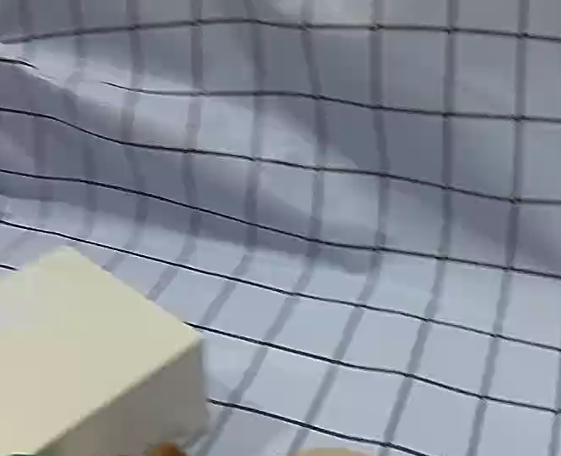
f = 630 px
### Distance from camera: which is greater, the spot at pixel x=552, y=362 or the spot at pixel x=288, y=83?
I think the spot at pixel x=288, y=83.

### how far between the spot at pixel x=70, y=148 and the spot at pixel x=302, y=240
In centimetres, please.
That's roughly 14.6 cm.

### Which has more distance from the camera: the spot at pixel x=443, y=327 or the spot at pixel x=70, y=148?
The spot at pixel x=70, y=148, it's more distant.

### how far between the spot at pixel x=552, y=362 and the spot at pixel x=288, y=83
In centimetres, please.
They're about 19.2 cm apart.

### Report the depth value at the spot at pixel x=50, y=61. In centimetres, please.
Close to 34.3 cm.

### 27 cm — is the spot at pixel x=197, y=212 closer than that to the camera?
No.

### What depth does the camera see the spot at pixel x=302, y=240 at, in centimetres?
It's about 34.1 cm away.

